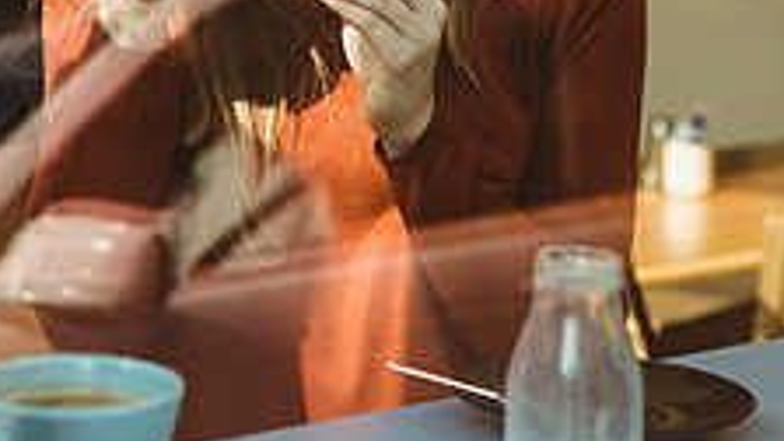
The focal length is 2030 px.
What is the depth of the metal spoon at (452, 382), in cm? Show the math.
Opposite edges: (387, 366), (505, 400)
Physical size across the view ≈ 8.3 cm
Apparent size = √((505 - 387)² + (400 - 366)²) = 123 px
Distance from the camera = focal length × physical size / apparent size = 2030 × 8.3 / 123 = 137.0 cm
